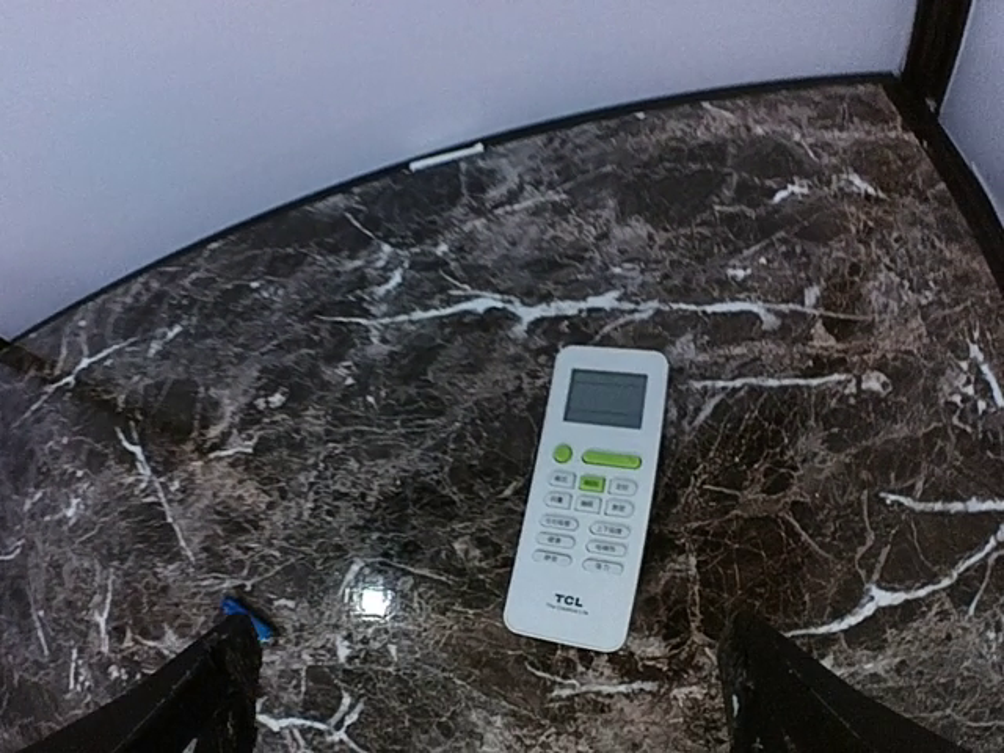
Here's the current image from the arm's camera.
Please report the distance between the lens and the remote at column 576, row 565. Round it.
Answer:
22 cm
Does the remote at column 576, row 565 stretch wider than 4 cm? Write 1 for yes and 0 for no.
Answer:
1
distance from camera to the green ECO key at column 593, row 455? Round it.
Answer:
24 cm
